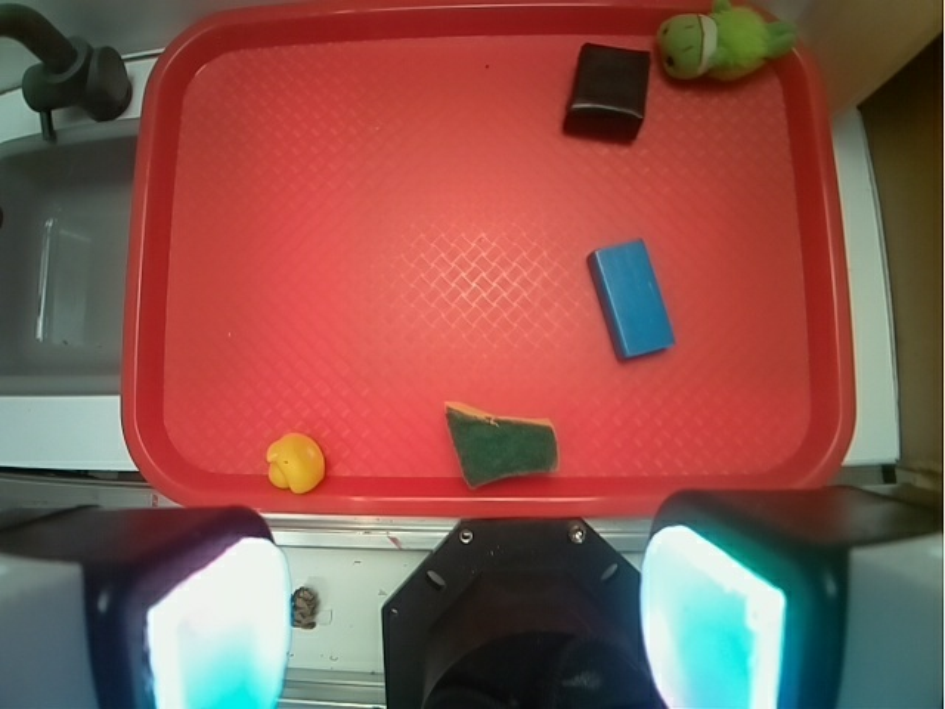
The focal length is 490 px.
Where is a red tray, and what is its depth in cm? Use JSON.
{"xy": [827, 296], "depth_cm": 26.8}
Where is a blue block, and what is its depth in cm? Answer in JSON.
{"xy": [632, 299], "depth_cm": 27.0}
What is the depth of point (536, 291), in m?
0.288
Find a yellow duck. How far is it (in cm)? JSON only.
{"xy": [296, 463], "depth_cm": 26.1}
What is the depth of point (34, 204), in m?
0.325
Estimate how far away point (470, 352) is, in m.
0.287
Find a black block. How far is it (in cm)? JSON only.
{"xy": [607, 92], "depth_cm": 27.6}
